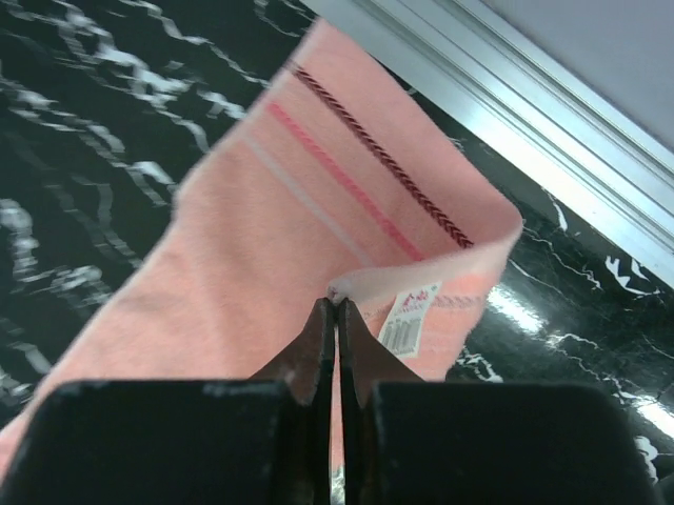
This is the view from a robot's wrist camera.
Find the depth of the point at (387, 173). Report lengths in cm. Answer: approx. 26.7 centimetres
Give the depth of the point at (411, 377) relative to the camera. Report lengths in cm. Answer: approx. 8.1 centimetres
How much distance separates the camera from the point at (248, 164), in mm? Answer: approx. 280 millimetres
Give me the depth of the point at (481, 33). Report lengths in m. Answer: approx. 0.246 metres
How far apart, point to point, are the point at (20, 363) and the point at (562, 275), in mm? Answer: approx. 431 millimetres
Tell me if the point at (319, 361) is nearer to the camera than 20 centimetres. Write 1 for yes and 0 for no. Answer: 1
